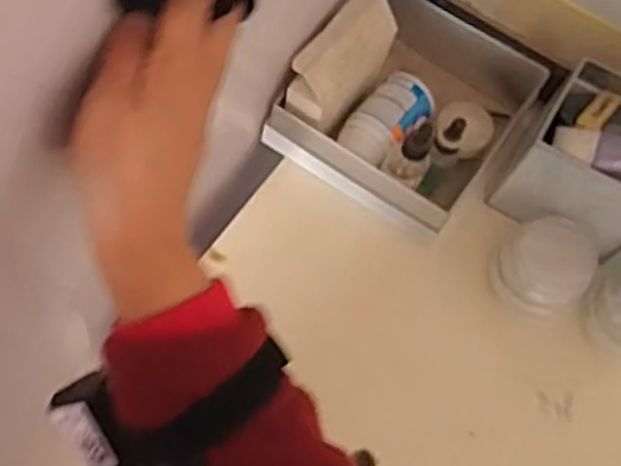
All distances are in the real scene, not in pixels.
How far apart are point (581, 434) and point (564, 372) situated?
0.157 ft

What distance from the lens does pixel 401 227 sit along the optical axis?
66.2 cm

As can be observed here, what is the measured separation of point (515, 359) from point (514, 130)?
19.6 centimetres

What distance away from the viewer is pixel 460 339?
0.631 meters

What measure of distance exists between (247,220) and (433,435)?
0.739 ft

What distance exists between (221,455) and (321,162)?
373 mm

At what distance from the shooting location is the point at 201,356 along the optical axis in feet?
1.102

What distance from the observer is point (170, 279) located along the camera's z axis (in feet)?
1.085

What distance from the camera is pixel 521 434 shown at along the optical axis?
0.615m

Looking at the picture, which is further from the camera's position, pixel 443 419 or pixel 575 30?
pixel 575 30

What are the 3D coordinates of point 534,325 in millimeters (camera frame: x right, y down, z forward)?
(169, 74, 638)

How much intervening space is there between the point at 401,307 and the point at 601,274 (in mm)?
153

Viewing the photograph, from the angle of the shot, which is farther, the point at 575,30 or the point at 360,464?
the point at 575,30

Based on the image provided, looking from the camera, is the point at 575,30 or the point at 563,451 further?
the point at 575,30

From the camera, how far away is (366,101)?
0.675 metres

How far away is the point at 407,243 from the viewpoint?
2.159 feet

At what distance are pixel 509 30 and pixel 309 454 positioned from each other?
492mm

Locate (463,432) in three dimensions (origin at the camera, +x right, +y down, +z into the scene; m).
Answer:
(0.114, 0.154, 0.609)

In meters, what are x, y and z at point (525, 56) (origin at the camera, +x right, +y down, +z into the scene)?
(0.171, -0.142, 0.702)

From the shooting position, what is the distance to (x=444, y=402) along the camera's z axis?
61.4 cm

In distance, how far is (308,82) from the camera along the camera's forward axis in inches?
24.45
